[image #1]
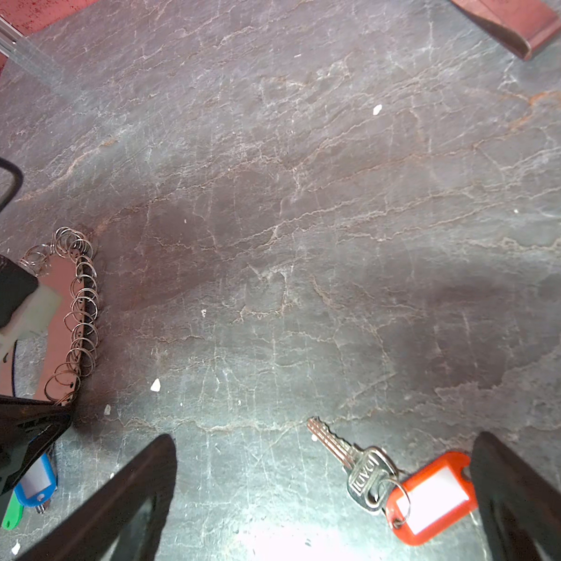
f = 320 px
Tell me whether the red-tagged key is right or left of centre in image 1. right
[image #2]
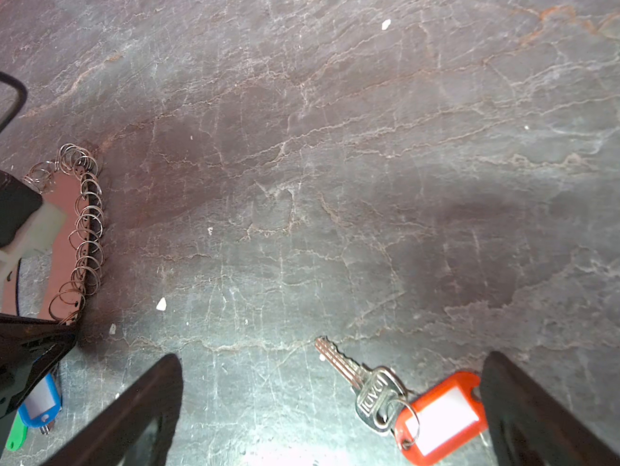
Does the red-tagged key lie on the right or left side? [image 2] right
